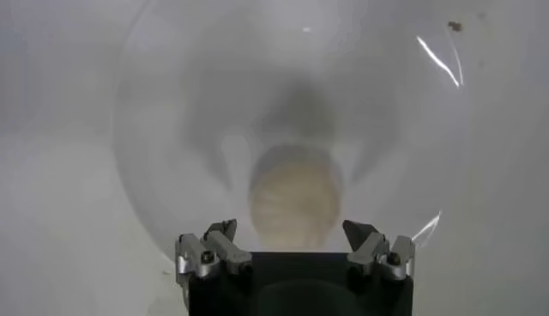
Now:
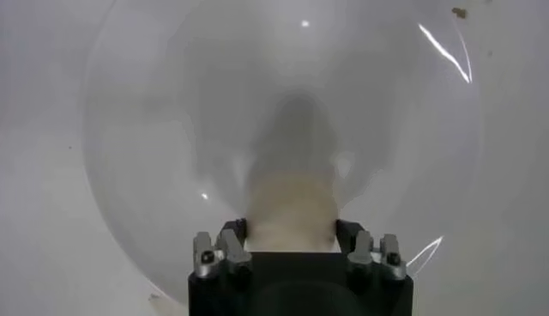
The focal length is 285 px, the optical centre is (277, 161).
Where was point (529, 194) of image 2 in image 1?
[512, 195]
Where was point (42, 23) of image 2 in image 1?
[75, 20]
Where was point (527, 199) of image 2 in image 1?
[509, 199]
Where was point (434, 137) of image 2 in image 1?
[427, 139]
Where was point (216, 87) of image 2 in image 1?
[230, 84]
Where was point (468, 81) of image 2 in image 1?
[459, 87]
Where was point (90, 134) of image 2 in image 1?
[116, 122]
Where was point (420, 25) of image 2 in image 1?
[418, 36]
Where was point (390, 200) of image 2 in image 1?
[384, 195]
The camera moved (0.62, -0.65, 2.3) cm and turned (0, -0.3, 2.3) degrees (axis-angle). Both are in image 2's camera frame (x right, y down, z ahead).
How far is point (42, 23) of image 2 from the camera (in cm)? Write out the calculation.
Same point in image 1: (75, 20)
Lens distortion: small
Corrected for the turn = (75, 20) rotated by (0, 0.3, -2.3) degrees = (72, 29)
Parallax in x = 72 - 42 = 30 px
Pixels from centre = 72 - 277 = -205 px
Depth = (focal length * move right - pixels from centre * move ahead) / parallax = (285 * 0.62 - (-205) * 2.3) / 30 = (176.7 - (-471.5)) / 30 = 648.2 / 30 = 21.6 cm
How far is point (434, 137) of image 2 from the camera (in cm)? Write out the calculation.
Same point in image 1: (427, 139)
Lens distortion: small
Corrected for the turn = (427, 139) rotated by (0, 0.3, -2.3) degrees = (428, 133)
Parallax in x = 428 - 434 = -6 px, too small to triangulate
Estimated depth ≈ 25.5 cm
